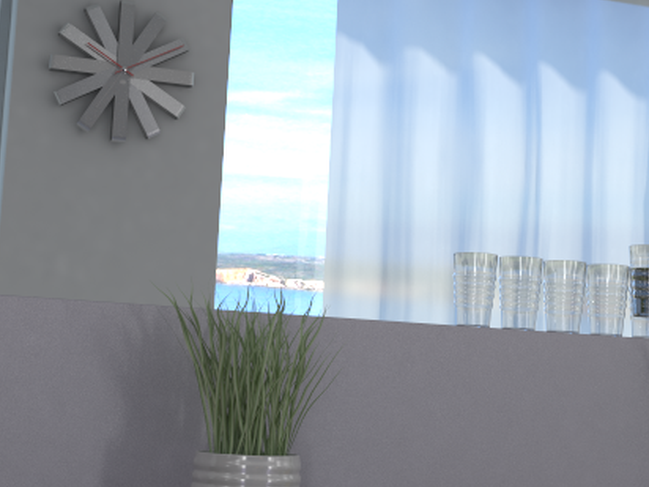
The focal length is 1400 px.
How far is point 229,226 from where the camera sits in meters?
5.33

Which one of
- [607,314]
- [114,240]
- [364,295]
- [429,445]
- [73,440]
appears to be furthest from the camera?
[364,295]

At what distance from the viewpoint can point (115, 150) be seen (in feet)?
16.2

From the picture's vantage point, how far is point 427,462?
2134 millimetres

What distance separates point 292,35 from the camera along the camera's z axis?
5.47 m

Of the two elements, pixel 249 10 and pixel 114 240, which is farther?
pixel 249 10

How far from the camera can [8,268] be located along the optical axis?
4788 mm

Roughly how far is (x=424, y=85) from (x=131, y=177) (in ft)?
4.04

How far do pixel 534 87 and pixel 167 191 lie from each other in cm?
158

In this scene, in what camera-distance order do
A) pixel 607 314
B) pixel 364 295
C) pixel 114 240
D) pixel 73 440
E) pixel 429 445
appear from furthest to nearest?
pixel 364 295
pixel 114 240
pixel 607 314
pixel 429 445
pixel 73 440

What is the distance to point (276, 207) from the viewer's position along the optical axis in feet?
17.7

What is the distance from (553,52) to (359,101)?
87cm

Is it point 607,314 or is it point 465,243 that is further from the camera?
point 465,243

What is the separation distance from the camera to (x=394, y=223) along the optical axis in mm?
5317

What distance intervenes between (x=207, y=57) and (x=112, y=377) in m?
3.19

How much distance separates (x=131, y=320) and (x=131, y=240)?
294 centimetres

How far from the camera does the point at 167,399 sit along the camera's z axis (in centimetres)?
202

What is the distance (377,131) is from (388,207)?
0.29 m

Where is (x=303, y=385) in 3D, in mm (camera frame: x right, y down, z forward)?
(-31, 211, 2083)

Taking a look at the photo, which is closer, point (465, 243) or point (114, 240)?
point (114, 240)

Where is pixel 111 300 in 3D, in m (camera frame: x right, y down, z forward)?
(-0.74, 0.20, 4.89)

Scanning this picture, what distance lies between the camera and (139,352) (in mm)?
2012

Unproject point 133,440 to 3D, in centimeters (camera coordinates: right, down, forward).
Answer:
(-27, 28, 200)
